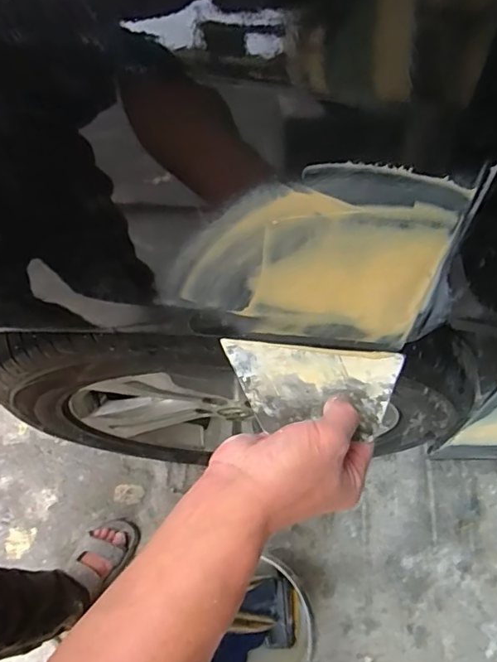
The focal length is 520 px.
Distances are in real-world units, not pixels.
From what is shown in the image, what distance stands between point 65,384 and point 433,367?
0.44 meters

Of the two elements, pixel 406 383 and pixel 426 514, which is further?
pixel 426 514

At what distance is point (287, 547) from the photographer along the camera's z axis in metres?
1.08

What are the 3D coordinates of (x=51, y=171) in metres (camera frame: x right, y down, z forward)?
(-0.096, -0.077, 0.269)

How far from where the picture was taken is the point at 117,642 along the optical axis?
0.26 m

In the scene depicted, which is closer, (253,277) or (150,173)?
(253,277)

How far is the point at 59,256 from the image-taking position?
0.32 m

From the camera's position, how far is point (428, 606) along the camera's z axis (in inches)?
40.03

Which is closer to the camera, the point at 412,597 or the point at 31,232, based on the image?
the point at 31,232

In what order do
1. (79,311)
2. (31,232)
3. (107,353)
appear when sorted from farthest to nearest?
(107,353), (79,311), (31,232)

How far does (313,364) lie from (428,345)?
249mm

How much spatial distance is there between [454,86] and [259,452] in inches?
10.44

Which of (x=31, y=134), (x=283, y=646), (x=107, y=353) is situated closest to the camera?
(x=31, y=134)

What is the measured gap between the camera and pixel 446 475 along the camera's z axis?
110.3cm

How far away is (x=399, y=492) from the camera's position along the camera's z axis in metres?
1.11

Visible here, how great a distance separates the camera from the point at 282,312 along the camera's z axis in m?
0.37

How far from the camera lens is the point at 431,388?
0.63m

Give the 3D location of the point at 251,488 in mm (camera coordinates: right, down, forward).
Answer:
(2, 90, 290)

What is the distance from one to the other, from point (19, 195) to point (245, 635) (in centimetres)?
94.7

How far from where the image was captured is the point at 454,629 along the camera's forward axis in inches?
39.00

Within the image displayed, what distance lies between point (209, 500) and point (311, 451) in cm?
6.5

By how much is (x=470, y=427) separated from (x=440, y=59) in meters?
0.23

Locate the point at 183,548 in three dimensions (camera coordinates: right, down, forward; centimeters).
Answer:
(-3.6, 12.1, 28.0)
